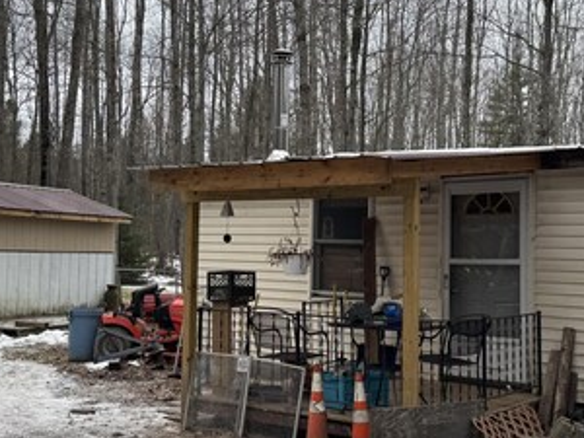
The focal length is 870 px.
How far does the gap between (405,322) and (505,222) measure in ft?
6.11

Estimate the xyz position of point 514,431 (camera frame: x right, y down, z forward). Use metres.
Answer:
(1.76, 1.68, 6.95)

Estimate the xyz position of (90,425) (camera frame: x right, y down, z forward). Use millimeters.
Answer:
(-1812, 1855, 7829)

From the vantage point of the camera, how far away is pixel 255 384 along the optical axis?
24.1 ft

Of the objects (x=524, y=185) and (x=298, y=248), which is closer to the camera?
(x=524, y=185)

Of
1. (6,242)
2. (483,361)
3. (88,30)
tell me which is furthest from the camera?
(88,30)

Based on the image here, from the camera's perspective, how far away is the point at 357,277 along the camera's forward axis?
8.97 metres

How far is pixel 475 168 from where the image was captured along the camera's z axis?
7.02 meters

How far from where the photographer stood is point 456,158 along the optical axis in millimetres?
6601

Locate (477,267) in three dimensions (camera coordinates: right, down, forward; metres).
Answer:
(1.72, 0.45, 8.12)

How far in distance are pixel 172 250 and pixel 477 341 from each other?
2089 centimetres

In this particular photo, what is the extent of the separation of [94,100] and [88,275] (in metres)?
11.0

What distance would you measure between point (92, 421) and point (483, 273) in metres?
3.85

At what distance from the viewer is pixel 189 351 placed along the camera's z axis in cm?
812

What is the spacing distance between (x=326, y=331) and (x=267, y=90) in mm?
16338

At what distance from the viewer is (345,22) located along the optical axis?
66.6 ft

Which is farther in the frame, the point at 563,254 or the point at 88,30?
the point at 88,30

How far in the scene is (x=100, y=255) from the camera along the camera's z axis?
18039 millimetres

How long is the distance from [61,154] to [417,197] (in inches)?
681

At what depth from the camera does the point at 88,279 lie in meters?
17.7

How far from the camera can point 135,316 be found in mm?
11967

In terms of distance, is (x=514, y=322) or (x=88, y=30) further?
(x=88, y=30)

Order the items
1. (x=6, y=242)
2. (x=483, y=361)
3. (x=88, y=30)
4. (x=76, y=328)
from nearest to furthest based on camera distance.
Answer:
(x=483, y=361)
(x=76, y=328)
(x=6, y=242)
(x=88, y=30)
